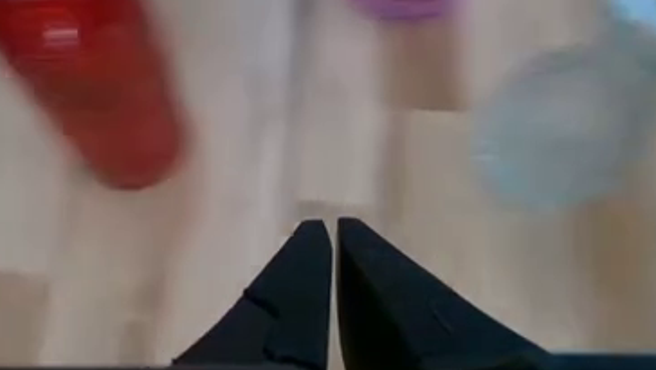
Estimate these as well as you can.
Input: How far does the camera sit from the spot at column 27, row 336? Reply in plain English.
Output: Close to 23.4 cm.
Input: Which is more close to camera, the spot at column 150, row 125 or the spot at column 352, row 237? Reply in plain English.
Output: It looks like the spot at column 352, row 237 is nearer.
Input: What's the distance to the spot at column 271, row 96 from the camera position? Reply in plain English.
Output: Looks like 28.0 cm.
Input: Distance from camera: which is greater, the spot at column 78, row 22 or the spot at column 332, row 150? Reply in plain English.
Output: I'd go with the spot at column 332, row 150.
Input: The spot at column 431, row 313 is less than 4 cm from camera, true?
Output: No
